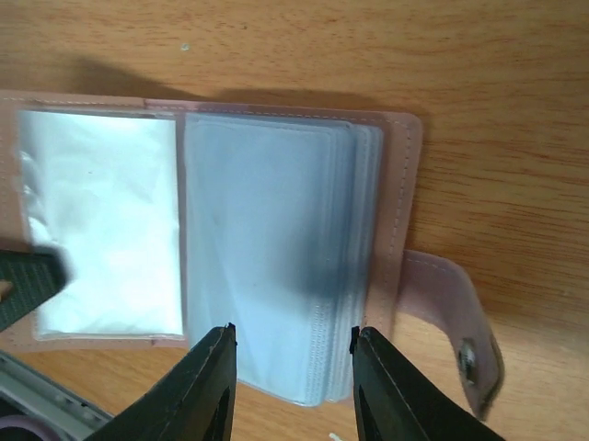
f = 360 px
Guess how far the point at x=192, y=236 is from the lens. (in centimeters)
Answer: 13.2 centimeters
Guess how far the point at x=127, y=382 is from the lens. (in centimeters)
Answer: 19.8 centimeters
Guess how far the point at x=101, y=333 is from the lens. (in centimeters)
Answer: 15.3 centimeters
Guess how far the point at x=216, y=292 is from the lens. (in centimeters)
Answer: 12.9 centimeters
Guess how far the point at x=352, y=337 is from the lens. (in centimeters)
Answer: 11.7 centimeters
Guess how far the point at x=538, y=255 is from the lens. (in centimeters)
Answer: 9.8 centimeters
